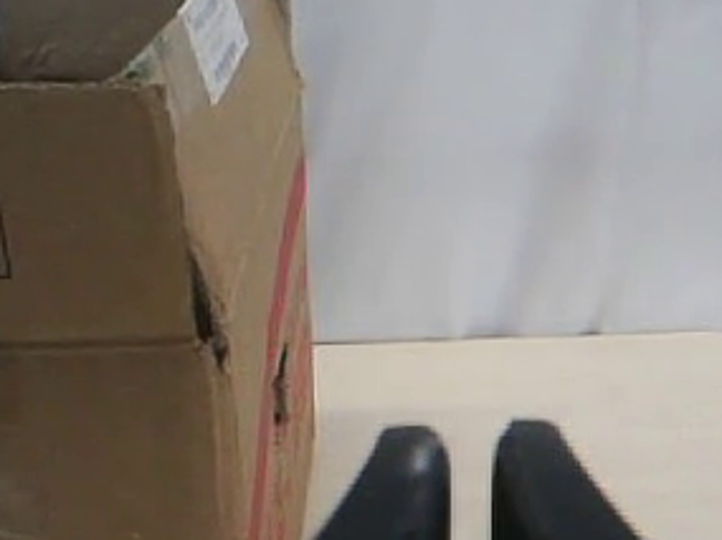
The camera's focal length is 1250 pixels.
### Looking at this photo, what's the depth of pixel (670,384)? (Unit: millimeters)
About 640 millimeters.

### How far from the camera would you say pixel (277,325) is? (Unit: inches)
About 18.4 inches.

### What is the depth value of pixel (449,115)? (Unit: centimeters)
About 65.7 centimeters.

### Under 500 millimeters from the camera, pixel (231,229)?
Yes.

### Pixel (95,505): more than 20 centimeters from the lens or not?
Yes.

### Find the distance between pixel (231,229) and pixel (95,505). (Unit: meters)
About 0.087 meters.

